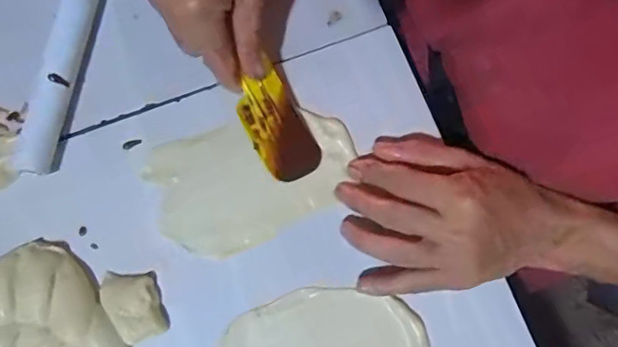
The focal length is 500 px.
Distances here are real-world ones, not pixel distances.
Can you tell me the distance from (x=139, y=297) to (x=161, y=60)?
280 millimetres

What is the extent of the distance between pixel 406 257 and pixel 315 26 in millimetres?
194

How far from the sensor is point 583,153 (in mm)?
307

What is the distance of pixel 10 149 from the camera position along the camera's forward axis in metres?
0.349

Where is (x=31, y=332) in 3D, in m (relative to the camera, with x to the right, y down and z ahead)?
(-0.187, 0.107, 0.323)

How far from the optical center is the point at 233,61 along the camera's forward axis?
321 mm

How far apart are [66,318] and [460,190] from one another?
274 millimetres

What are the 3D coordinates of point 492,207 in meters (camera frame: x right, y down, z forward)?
(0.112, 0.021, 0.319)

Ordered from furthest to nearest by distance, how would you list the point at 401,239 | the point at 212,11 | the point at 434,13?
the point at 434,13, the point at 401,239, the point at 212,11

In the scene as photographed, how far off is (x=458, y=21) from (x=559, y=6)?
81mm

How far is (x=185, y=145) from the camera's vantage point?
0.373 metres

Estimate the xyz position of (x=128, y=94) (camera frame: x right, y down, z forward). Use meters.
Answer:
(-0.193, -0.084, 0.519)

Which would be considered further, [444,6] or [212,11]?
[444,6]

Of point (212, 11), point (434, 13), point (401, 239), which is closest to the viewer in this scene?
point (212, 11)

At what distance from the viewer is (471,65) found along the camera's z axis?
0.358m

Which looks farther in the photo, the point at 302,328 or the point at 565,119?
the point at 302,328

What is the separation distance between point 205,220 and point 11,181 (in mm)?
146

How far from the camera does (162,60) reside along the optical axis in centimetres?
52.6

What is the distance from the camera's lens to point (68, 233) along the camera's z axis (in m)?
0.354

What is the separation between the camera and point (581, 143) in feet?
0.997

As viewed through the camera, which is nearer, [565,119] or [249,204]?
[565,119]

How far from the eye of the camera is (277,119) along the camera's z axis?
0.359 meters
